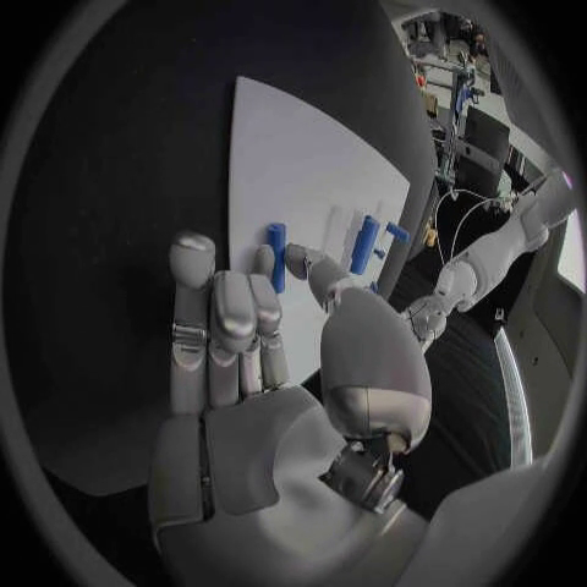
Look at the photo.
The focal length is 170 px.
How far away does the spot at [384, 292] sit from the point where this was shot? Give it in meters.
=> 0.572
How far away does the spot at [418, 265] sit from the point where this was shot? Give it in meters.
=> 2.159
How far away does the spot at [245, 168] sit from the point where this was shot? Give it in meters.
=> 0.094
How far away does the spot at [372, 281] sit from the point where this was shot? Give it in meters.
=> 0.351
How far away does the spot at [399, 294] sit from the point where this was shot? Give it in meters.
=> 1.984
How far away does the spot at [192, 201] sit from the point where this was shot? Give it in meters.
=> 0.087
